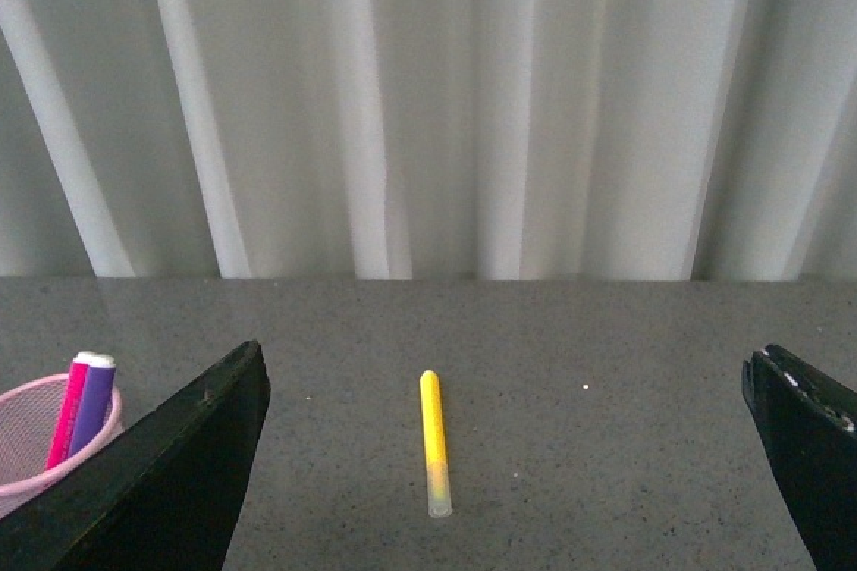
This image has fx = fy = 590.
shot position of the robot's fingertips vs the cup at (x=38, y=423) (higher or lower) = Higher.
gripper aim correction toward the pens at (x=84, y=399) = 0.236 m left; 0.202 m down.
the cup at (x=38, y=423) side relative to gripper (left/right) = Left.
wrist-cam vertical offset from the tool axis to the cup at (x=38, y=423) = 0.233 m down.
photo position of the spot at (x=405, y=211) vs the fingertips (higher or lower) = Higher.
